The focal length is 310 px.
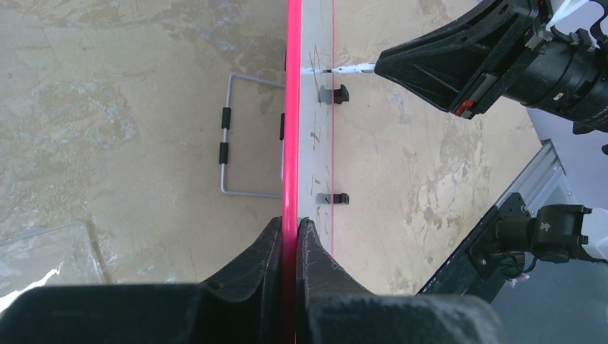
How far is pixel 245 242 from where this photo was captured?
1.243 ft

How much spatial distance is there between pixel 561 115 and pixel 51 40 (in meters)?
0.49

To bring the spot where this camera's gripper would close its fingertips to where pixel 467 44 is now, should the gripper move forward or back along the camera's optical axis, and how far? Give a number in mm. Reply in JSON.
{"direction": "forward", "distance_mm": 89}

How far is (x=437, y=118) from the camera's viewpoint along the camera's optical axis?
22.04 inches

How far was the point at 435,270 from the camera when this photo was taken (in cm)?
51.8

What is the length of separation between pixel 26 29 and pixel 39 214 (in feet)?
0.60

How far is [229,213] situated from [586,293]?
84.8 centimetres

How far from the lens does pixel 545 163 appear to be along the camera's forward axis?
701 millimetres

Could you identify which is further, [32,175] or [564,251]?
[564,251]

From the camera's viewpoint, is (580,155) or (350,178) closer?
(350,178)

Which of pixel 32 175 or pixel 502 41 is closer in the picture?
pixel 502 41

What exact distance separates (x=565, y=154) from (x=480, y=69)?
65.6cm

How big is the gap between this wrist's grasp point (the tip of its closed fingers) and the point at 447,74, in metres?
0.21

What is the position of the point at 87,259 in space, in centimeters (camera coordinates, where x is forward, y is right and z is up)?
(30.6, -22.2, -8.5)

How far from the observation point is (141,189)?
1.095 ft

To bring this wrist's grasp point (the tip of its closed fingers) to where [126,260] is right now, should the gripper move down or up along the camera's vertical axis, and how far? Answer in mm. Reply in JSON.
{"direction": "down", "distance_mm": 66}

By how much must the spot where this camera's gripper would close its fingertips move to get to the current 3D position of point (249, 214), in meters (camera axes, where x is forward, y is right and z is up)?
(0.237, -0.066, -0.026)

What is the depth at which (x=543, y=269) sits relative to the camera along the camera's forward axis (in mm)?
644

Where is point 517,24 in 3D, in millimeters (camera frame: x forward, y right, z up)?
(213, 146, 105)

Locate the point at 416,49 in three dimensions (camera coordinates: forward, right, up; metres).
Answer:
(0.269, 0.095, 0.110)

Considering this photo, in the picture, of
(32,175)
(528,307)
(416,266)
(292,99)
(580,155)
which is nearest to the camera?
(292,99)

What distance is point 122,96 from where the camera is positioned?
0.34m

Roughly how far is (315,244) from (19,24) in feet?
1.27

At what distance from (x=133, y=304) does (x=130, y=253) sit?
344 millimetres

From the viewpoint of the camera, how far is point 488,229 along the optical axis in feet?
1.90

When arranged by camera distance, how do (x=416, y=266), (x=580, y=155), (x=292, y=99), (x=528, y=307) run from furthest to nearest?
(x=580, y=155), (x=528, y=307), (x=416, y=266), (x=292, y=99)

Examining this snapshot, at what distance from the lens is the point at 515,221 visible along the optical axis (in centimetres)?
55.6
